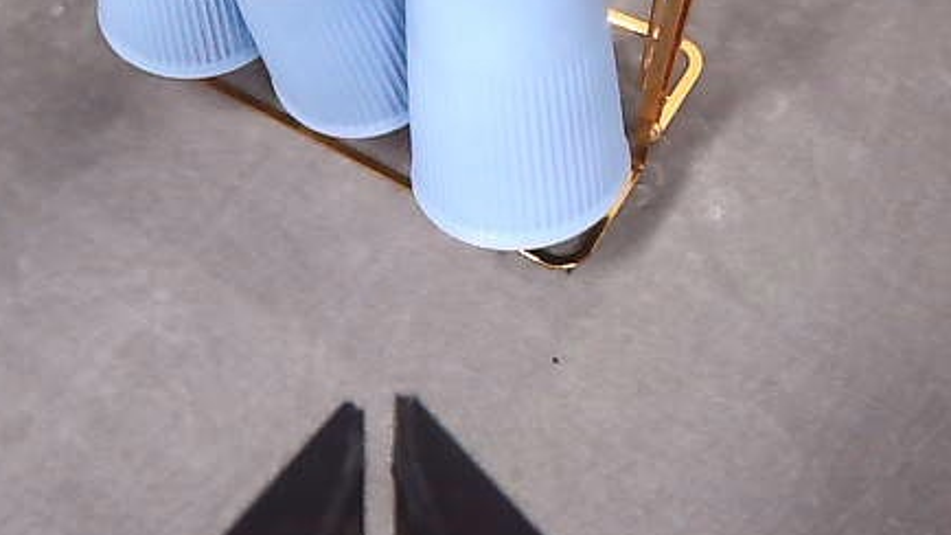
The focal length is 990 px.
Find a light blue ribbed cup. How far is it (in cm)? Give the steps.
Pixel: (520, 154)
Edge pixels: (410, 65), (611, 57)
Apparent size = √((611 - 410)² + (65 - 57)²) = 201 px
True size ≈ 6.4 cm
Depth = focal length × true size / apparent size = 990 × 6.4 / 201 = 31.5 cm
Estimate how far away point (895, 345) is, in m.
0.365
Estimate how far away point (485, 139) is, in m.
0.314
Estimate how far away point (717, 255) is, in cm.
39.1
